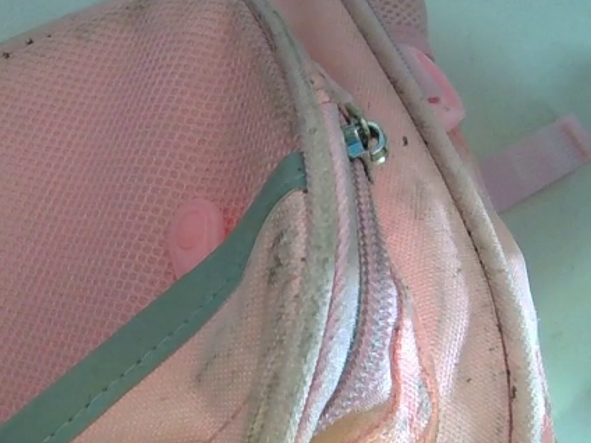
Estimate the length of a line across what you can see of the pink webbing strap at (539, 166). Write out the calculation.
True size: about 2.6 cm
Edge pixels: (525, 139), (549, 184)
Apparent size = sqrt((549 - 525)^2 + (184 - 139)^2) = 51 px
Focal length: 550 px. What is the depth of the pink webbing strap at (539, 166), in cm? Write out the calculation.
Depth = focal length * true size / apparent size = 550 * 2.6 / 51 = 28.0 cm
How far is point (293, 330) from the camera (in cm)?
7.9
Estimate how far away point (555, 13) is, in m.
0.298
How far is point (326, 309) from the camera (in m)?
0.082
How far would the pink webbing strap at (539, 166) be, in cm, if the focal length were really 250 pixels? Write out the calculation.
Depth = focal length * true size / apparent size = 250 * 2.6 / 51 = 12.7 cm
